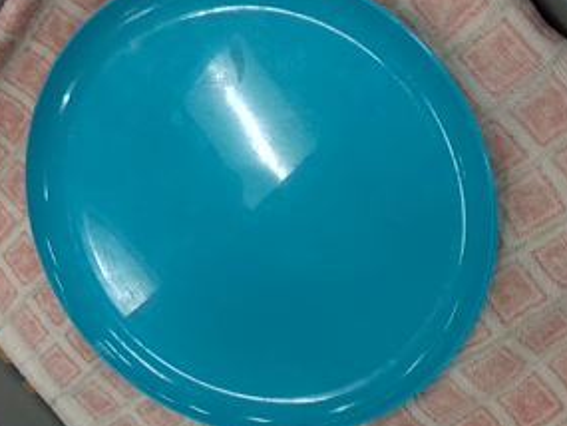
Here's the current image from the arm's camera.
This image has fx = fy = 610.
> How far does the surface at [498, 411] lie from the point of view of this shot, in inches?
8.7 in
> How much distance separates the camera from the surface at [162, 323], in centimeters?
24.7 cm
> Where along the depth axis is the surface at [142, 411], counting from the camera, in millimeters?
271 mm
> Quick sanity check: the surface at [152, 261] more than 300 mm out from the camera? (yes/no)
no
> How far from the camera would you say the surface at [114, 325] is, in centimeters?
25.3 cm
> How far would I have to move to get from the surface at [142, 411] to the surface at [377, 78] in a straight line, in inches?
7.0 in
